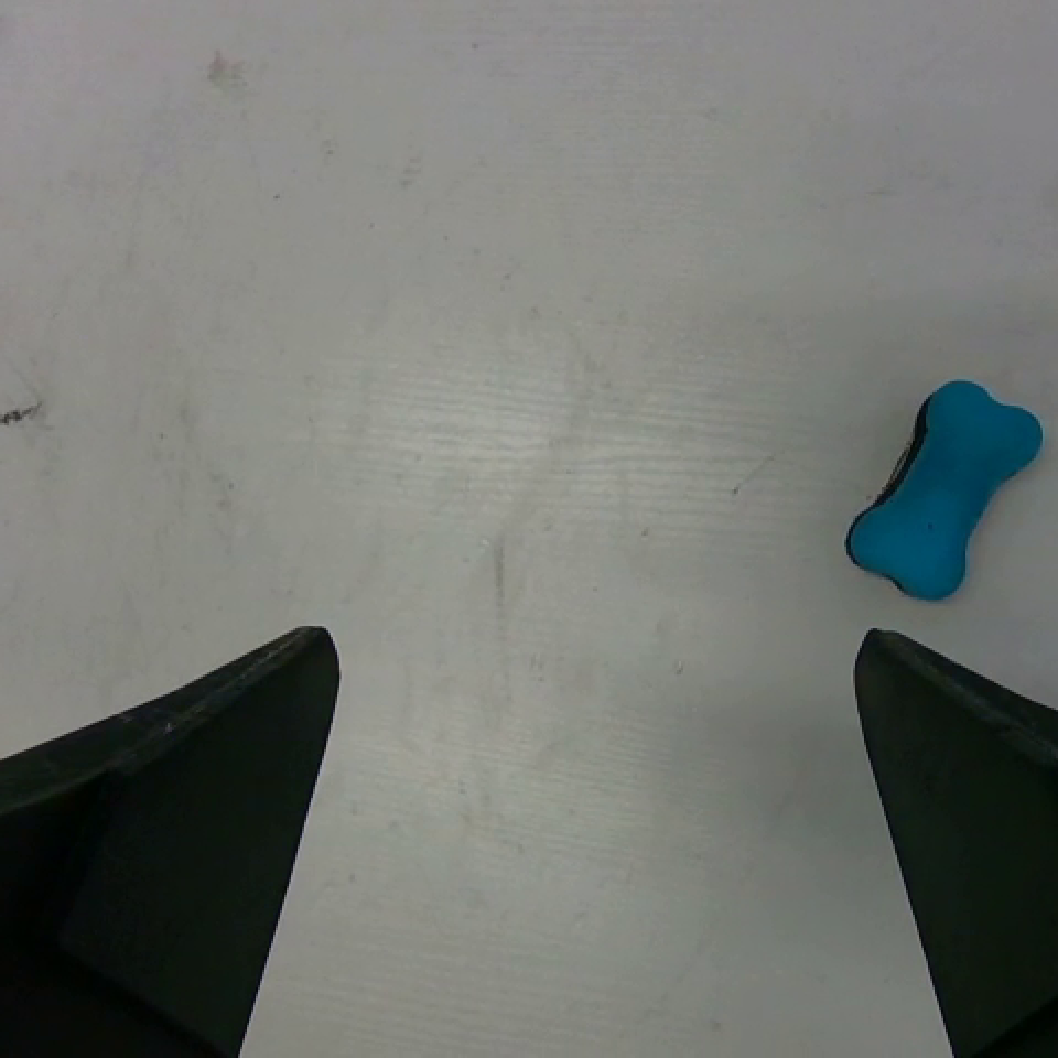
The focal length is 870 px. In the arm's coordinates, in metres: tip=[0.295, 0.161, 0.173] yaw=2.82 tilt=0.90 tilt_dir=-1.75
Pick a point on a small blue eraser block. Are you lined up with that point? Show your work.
Small blue eraser block: pixel (975, 441)
Spot straight below the gripper: (669, 585)
Offset right in the image ~ 0.103 m
Offset up in the image ~ 0.049 m
Image right, in the arm's axes = (cos(yaw), sin(yaw)) = (cos(2.82), sin(2.82)) = (-0.949, 0.316)
Image up, in the arm's axes = (-sin(yaw), cos(yaw)) = (-0.316, -0.949)
Move = offset right * image right + offset up * image up = 0.103 * (-0.949, 0.316) + 0.049 * (-0.316, -0.949) = (-0.113, -0.014) m
Goal = tip + move = (0.295, 0.161) + (-0.113, -0.014) = (0.182, 0.147) m
Distance to move = sqrt((-0.113)**2 + (-0.014)**2) = 0.114 m
Lined up (within 0.02 m)? 0.114 >= 0.02, so no
